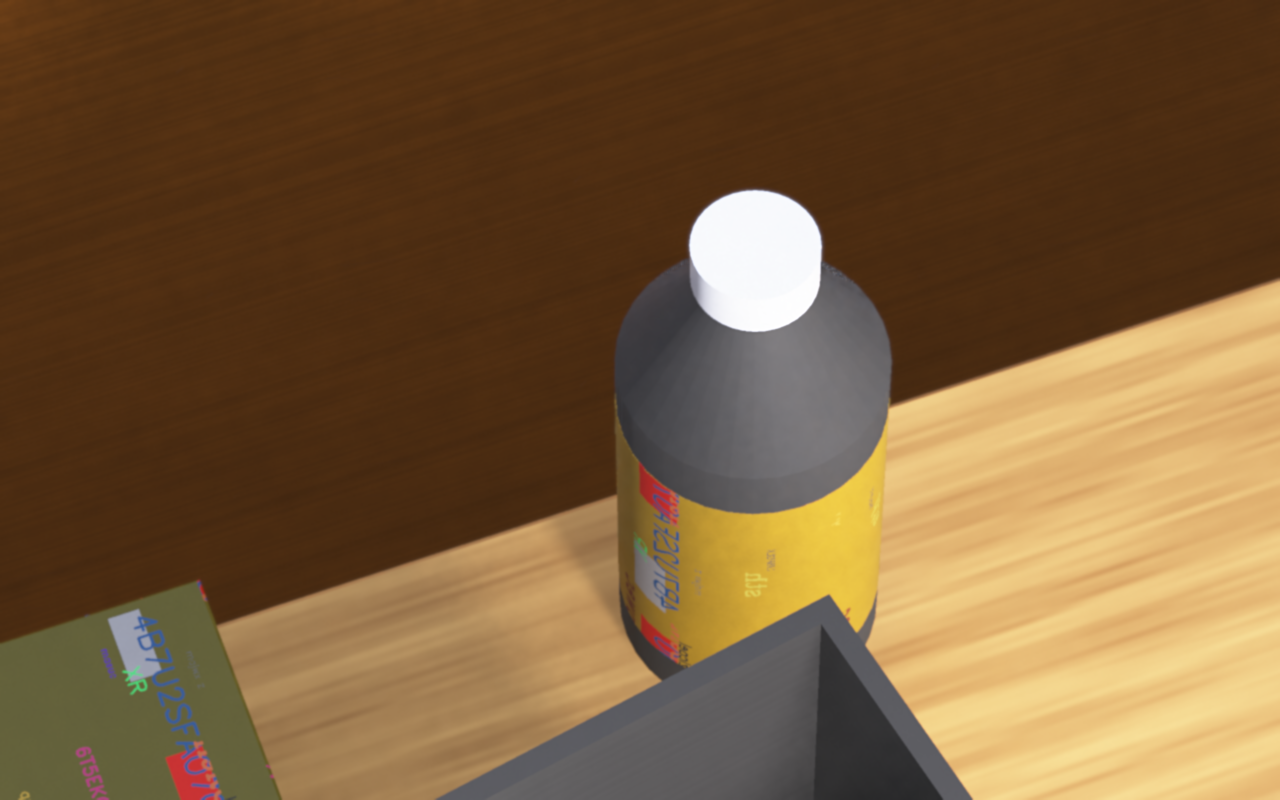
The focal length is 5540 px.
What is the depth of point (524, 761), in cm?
113.8
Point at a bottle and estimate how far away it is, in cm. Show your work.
Position in the image: (747, 437)
Edge pixels: (616, 436), (886, 436)
Size in the image = 886 − 616 = 270 px
True size ≈ 6.4 cm
Depth = focal length × true size ÷ size in the image = 5540 × 6.4 ÷ 270 = 131.3 cm
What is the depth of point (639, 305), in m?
1.316
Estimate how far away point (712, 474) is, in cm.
129.8
